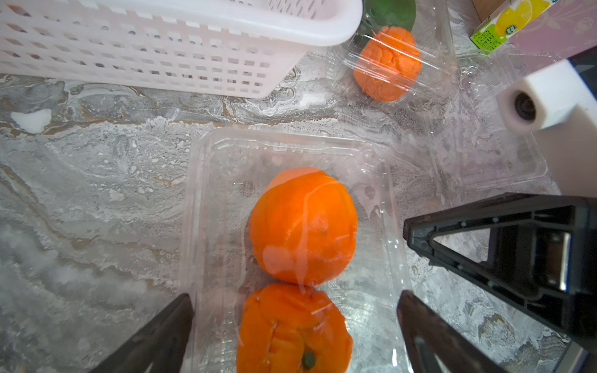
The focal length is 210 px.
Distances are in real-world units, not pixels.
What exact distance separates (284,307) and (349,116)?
7.76 inches

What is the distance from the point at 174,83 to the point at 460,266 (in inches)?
9.39

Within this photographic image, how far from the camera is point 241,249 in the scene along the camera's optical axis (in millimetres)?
168

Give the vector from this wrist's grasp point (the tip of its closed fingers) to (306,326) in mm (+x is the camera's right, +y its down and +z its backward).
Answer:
(5, 21, -16)

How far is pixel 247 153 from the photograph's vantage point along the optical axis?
0.19 meters

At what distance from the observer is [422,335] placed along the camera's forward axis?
7.8 centimetres

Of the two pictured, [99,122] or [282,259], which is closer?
[282,259]

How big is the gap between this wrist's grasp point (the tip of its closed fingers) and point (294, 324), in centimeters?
2.5

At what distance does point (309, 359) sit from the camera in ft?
0.35

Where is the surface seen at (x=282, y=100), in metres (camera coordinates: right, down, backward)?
(-0.014, -0.081, -0.219)

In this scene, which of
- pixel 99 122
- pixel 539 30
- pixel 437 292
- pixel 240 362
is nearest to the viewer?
pixel 240 362

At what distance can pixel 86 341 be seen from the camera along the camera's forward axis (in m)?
0.13

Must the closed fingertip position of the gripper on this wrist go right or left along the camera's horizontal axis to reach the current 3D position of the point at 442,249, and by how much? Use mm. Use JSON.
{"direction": "right", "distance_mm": 97}

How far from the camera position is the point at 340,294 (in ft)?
0.60

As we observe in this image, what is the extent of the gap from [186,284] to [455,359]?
0.15m

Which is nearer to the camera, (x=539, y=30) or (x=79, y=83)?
(x=79, y=83)

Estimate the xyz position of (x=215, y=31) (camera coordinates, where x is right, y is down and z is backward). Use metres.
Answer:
(-0.043, -0.076, -0.112)

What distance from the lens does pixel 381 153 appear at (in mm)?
240

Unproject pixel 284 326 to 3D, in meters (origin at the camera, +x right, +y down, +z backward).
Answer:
(-0.006, 0.071, -0.110)

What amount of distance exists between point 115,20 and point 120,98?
0.291ft

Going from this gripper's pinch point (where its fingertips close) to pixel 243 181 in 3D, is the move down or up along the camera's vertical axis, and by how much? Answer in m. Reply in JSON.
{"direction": "up", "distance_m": 0.052}

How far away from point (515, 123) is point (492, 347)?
21.5 centimetres

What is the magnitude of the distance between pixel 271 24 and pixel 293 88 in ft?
0.43

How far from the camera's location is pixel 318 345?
4.38 inches

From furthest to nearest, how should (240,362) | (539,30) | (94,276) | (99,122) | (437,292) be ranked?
(539,30) > (437,292) > (99,122) > (94,276) > (240,362)

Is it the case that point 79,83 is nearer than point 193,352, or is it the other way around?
point 193,352

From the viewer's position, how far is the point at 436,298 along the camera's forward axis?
0.689ft
